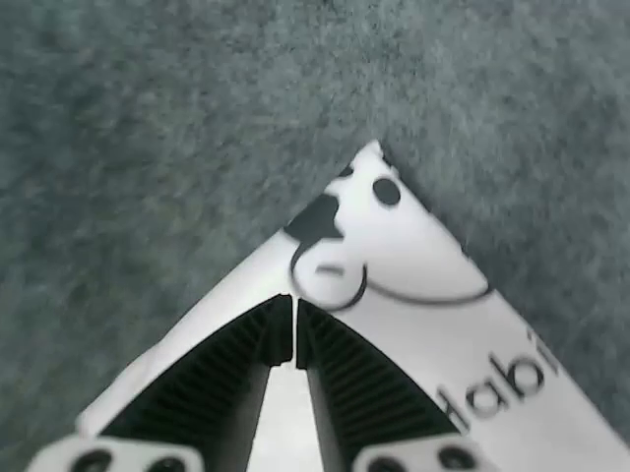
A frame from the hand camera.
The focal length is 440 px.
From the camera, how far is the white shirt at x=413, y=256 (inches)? About 6.7 in
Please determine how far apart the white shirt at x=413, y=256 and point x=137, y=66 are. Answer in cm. About 12.6 cm
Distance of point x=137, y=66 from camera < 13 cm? No
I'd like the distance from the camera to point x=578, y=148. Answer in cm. About 18.0 cm
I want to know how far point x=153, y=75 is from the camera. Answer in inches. About 6.5 in
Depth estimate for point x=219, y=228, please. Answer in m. About 0.174 m
